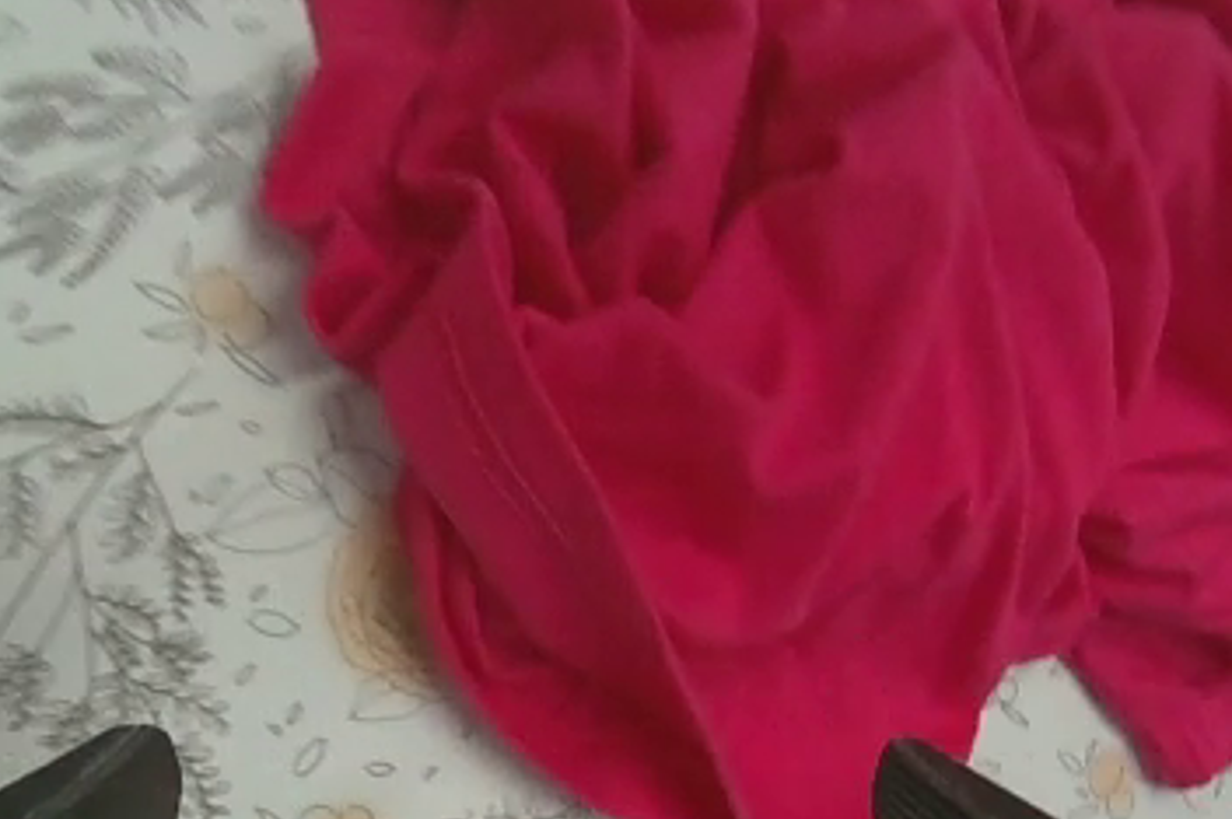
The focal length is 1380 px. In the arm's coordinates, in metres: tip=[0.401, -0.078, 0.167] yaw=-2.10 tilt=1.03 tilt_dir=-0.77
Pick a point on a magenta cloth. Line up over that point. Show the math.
Magenta cloth: at (922, 288)
Where the gripper would land: (255, 753)
Error right in the picture ≈ 0.126 m
Error up in the picture ≈ 0.098 m
Picture right, in the arm's axes = (cos(yaw), sin(yaw)) = (cos(-2.10), sin(-2.10)) = (-0.505, -0.863)
Picture up, in the arm's axes = (-sin(yaw), cos(yaw)) = (0.863, -0.505)
Move = error right × picture right + error up × picture up = 0.126 × (-0.505, -0.863) + 0.098 × (0.863, -0.505) = (0.021, -0.158) m
Target = tip + move = (0.401, -0.078) + (0.021, -0.158) = (0.422, -0.236) m
Length of the move = √(0.021² + (-0.158)²) = 0.159 m
Lined up already (within 0.02 m)? 0.159 ≥ 0.02, so no
